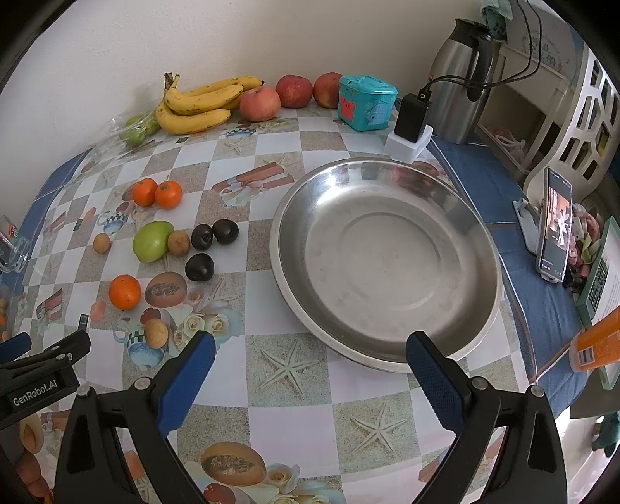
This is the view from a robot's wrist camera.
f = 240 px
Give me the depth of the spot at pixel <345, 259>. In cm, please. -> 22.9
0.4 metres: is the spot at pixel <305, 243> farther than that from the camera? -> No.
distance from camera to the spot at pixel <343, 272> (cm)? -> 22.3
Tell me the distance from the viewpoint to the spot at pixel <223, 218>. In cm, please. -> 25.3
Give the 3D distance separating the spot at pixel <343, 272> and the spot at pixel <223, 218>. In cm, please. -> 14.7
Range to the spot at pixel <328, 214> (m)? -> 0.253
